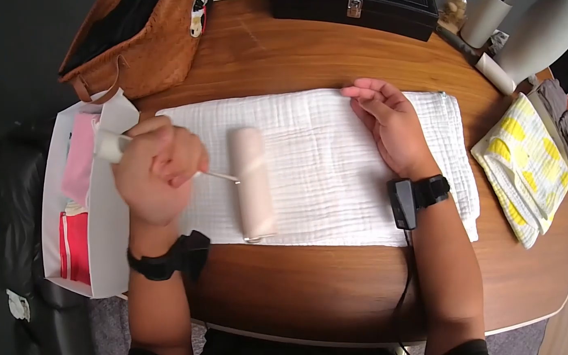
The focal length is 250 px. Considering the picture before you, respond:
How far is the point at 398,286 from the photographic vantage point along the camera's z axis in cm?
33.6

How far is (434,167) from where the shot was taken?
29.7 cm

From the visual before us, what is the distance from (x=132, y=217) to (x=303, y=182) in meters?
0.241

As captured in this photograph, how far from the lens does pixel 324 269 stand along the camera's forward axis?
366 millimetres

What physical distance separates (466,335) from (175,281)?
0.396m

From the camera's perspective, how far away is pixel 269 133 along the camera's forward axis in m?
0.400

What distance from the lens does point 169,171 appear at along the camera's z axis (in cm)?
21.2

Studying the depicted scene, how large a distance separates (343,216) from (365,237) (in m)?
0.045

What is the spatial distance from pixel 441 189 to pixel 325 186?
0.168 meters

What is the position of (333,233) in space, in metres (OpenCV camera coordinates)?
(0.070, 0.079, 0.346)

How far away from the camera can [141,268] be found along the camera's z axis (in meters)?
0.236

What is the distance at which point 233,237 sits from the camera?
0.374 metres

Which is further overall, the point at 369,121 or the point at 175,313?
the point at 369,121

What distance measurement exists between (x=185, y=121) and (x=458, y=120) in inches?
18.64

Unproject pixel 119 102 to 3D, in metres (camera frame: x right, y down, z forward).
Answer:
(-0.312, -0.149, 0.386)

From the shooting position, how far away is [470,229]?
321 millimetres

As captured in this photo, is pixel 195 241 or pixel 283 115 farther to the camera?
pixel 283 115

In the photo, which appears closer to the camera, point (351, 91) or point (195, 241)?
point (195, 241)

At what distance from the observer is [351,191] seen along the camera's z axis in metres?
0.361

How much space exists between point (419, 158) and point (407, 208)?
0.221 ft

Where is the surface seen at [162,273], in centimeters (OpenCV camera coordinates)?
(-13.8, 10.6, 24.4)
